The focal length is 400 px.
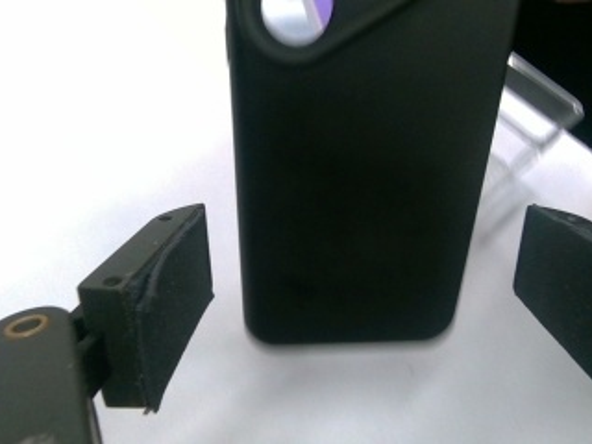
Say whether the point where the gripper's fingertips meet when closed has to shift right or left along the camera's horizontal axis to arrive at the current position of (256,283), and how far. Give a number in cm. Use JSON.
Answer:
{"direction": "left", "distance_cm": 3.0}

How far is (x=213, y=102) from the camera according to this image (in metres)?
0.276

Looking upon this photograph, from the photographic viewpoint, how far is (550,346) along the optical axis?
229mm

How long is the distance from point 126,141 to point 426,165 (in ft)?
0.603

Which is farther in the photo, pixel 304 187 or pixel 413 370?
pixel 413 370

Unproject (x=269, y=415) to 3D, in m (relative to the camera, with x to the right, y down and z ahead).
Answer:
(-0.011, 0.080, 0.167)

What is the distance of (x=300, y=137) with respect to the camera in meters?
0.108

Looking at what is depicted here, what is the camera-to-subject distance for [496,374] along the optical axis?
208 mm

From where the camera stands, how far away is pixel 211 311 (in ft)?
0.614

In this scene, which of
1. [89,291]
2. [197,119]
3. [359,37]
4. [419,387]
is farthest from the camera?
[197,119]

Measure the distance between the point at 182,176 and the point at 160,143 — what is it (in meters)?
0.028

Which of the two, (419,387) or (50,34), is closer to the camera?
(419,387)

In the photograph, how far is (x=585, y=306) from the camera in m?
0.080

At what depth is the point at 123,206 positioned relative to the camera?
8.20 inches

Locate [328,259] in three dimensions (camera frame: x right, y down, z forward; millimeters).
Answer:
(10, 12, 122)

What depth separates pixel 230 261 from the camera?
8.09 inches

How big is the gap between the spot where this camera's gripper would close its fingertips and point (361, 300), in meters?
0.026

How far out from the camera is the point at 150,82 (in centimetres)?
27.0

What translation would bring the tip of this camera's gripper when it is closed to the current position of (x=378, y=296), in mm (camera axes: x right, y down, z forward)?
(9, 18, 17)

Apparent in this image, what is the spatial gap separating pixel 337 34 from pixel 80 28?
25.9 centimetres

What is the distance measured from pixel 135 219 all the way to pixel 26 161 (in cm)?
6.2

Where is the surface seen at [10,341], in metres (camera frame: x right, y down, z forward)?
(-0.043, 0.018, 0.063)

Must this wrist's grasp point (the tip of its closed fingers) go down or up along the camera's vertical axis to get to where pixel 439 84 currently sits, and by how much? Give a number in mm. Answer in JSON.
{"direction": "up", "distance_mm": 43}

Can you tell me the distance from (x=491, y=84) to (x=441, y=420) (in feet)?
0.509

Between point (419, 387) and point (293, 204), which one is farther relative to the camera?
point (419, 387)

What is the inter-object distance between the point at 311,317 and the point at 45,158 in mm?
170

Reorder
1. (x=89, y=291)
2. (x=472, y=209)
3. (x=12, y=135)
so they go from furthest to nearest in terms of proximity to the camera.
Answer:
1. (x=12, y=135)
2. (x=472, y=209)
3. (x=89, y=291)
